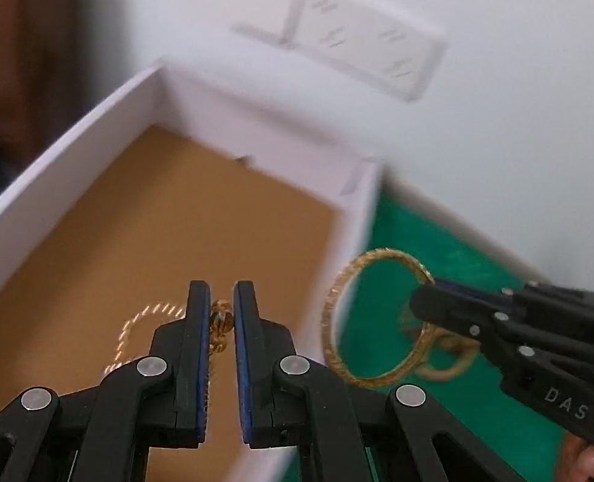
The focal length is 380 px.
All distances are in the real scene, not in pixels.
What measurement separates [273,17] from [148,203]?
0.27 metres

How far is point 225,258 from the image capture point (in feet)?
1.37

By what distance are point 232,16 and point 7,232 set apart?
36.4 cm

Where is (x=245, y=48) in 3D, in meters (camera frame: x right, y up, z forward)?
(-0.058, 0.247, 0.436)

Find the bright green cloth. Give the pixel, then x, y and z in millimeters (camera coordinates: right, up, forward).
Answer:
(433, 232), at (201, 7, 525)

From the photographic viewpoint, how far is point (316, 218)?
0.49 meters

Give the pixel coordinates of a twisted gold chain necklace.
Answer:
[121, 347]

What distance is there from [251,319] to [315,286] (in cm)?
33.8

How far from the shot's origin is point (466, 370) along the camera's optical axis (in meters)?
0.45

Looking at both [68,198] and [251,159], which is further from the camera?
[251,159]

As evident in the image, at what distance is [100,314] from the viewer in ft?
1.10

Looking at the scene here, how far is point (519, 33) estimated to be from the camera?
31.1 centimetres

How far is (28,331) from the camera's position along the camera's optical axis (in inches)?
11.62

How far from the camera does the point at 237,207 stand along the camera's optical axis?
1.502ft

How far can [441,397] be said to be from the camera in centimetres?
41.8

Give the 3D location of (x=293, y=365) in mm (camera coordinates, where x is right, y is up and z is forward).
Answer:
(0, -29, 84)

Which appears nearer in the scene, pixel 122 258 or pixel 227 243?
pixel 122 258

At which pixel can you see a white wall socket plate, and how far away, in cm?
[343,32], 37.9 cm

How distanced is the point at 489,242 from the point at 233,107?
16.67 inches

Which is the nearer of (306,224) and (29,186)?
(29,186)

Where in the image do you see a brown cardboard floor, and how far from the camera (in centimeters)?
(140, 220), 40.4 centimeters
